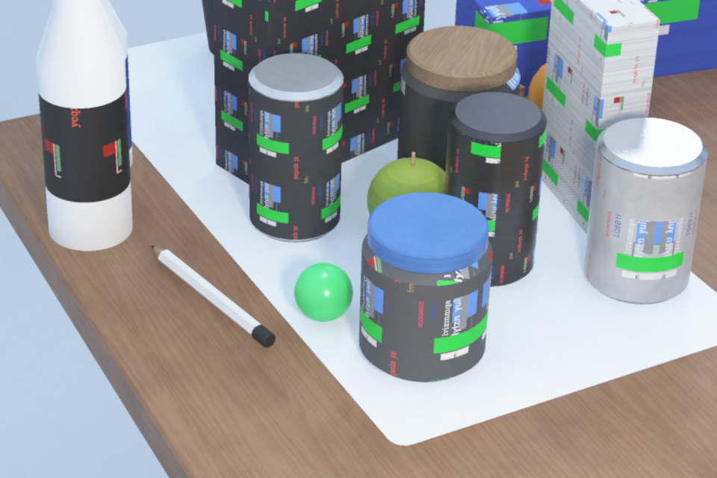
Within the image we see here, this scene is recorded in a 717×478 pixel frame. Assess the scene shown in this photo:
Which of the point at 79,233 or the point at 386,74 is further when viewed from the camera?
the point at 386,74

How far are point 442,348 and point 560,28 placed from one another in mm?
287

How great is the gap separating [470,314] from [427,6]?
2.38 meters

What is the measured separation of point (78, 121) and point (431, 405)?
31.1 cm

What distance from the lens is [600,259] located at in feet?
4.23

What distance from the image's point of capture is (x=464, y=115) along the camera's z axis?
1264 millimetres

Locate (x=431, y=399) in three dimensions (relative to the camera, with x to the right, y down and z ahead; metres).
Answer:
(0.046, 0.102, 1.201)

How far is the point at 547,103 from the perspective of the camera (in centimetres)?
139.8

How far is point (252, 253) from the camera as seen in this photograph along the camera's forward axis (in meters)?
1.34

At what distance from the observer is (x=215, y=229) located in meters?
1.36

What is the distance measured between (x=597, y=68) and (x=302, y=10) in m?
0.21

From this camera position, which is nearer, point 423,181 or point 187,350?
point 187,350

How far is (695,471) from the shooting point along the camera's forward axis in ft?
3.77

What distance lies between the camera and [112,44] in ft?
4.17

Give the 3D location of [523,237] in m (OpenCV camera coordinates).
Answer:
(0.113, -0.001, 1.292)

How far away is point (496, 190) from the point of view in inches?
49.72

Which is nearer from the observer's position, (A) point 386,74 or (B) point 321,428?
(B) point 321,428
